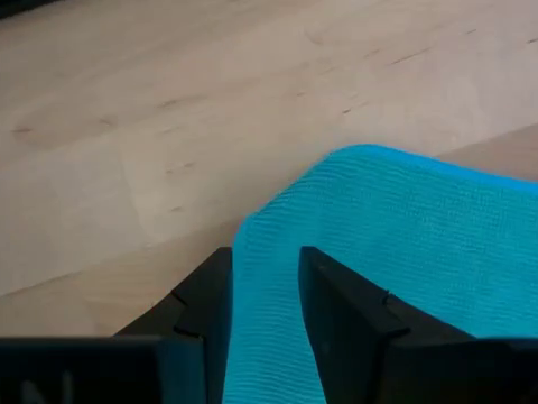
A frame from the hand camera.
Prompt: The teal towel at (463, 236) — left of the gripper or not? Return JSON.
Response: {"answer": false}

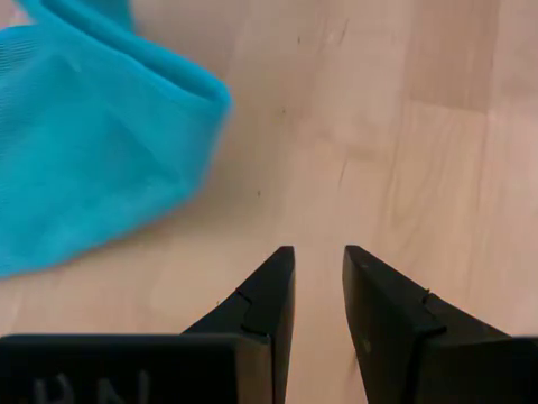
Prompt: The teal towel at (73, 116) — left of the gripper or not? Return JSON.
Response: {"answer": true}

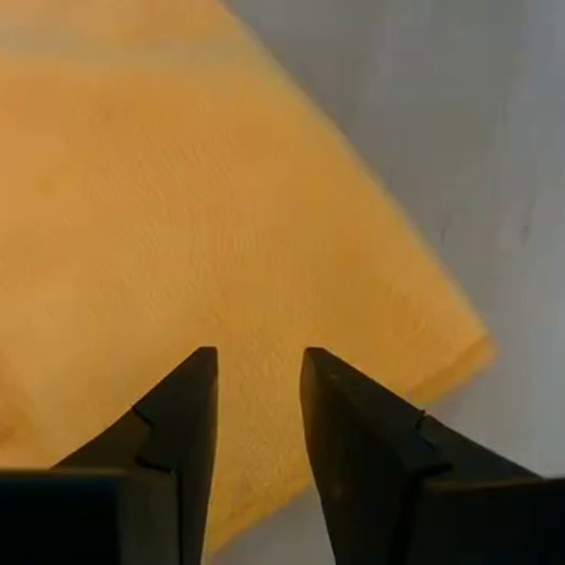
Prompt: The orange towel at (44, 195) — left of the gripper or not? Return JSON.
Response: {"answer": true}

